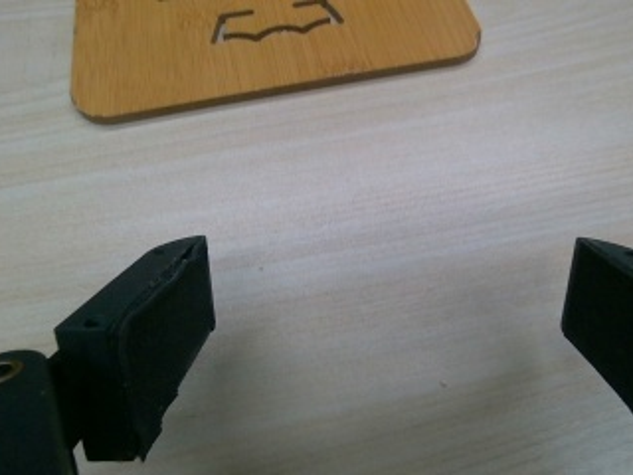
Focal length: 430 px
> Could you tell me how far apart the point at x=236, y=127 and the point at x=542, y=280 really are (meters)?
~0.103 m
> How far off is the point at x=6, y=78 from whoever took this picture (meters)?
~0.156 m
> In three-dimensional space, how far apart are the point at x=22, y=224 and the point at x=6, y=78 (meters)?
~0.061 m
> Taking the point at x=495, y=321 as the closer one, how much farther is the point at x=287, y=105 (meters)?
~0.035 m
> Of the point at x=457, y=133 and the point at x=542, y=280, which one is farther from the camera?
the point at x=457, y=133
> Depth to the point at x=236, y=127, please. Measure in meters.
~0.141 m
